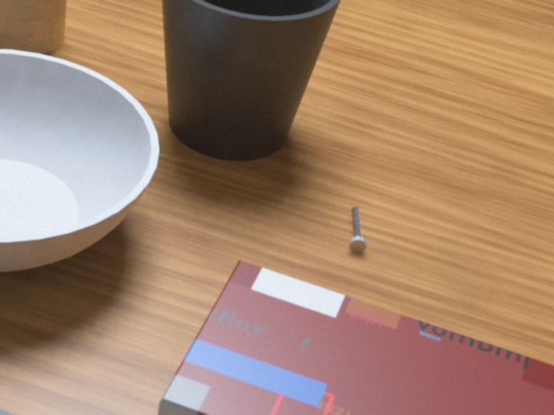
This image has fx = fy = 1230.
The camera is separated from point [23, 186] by 51 centimetres.
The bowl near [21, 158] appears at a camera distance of 52 centimetres.
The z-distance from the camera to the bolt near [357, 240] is 51 centimetres.
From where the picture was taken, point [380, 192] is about 55 centimetres away.
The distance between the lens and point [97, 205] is 50 centimetres.
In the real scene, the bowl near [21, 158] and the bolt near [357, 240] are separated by 15 centimetres, point to point.
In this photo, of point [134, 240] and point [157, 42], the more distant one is point [157, 42].
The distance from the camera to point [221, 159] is 55 centimetres.
